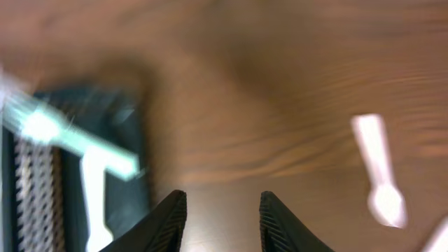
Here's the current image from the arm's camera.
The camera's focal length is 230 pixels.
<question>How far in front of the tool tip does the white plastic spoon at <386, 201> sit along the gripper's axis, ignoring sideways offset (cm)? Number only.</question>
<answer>17.9</answer>
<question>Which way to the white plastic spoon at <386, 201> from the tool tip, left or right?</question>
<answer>right</answer>
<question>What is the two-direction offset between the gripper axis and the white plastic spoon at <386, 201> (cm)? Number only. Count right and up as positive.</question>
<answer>23.7, -16.5</answer>
